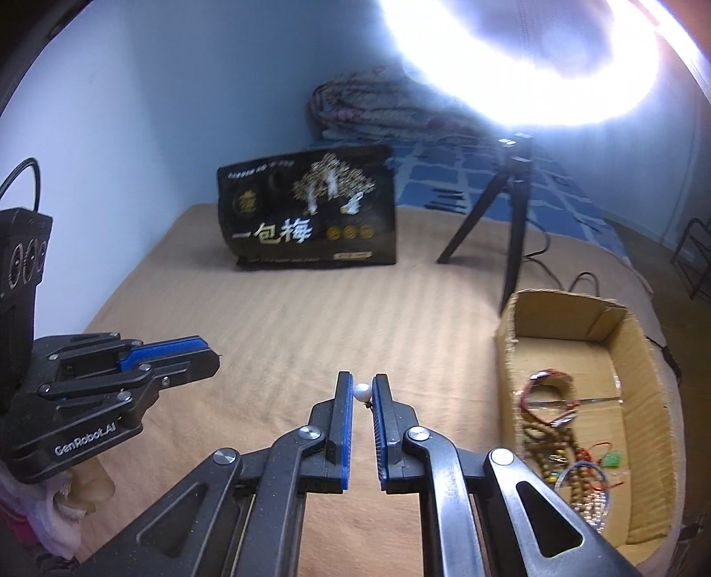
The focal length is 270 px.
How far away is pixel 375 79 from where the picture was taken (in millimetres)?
714

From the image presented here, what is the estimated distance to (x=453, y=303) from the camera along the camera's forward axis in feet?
0.994

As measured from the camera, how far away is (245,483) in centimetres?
6.1

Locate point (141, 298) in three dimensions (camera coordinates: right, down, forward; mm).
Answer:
(-371, -16, 360)

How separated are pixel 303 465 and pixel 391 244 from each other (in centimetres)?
29.5

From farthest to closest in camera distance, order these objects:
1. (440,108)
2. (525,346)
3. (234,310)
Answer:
(440,108)
(234,310)
(525,346)

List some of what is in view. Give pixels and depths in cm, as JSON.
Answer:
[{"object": "open cardboard box", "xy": [506, 355], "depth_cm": 18.3}]

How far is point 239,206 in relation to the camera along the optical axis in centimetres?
31.9

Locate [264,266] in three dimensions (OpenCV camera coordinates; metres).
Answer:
(-0.137, -0.061, 0.380)

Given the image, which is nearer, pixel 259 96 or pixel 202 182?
pixel 202 182

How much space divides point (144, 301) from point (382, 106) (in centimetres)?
95.6

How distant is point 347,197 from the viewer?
309mm

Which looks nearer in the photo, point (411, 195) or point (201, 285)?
point (201, 285)

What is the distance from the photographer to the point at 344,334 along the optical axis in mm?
285

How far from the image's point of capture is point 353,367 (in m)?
0.258

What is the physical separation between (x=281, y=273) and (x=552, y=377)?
346mm

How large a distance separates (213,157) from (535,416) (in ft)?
2.674

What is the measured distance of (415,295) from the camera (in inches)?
12.40
